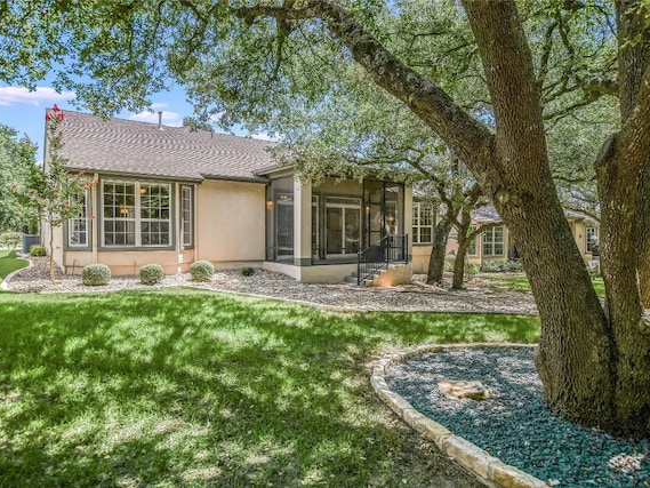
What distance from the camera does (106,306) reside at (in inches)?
299

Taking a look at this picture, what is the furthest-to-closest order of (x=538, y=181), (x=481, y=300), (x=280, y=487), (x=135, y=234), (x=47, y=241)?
(x=47, y=241)
(x=135, y=234)
(x=481, y=300)
(x=538, y=181)
(x=280, y=487)

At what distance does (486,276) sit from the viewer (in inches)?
750

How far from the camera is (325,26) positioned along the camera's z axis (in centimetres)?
760

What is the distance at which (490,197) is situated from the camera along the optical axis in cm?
355

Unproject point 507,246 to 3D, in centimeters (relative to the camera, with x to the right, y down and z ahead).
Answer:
(1029, 13, 2270)

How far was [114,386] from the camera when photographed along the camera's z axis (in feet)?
13.4

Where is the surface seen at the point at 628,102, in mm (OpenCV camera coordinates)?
(2755, -1284, 3617)

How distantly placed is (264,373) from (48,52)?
6.08 meters

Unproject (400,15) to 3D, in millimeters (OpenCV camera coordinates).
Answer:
(1555, -4697, 8372)

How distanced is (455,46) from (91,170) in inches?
414

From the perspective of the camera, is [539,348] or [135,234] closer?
[539,348]

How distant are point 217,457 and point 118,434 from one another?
2.84 ft

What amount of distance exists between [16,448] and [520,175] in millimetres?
4288

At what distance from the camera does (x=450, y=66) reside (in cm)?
828

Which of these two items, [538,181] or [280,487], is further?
[538,181]

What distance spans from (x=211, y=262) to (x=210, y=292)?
459 centimetres

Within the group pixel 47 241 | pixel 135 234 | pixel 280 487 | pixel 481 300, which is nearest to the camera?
pixel 280 487

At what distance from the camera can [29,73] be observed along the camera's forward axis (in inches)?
262

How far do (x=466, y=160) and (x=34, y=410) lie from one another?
4.27m

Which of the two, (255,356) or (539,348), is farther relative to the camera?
(255,356)

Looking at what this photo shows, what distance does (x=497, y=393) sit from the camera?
422cm

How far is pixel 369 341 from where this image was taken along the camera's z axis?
621cm
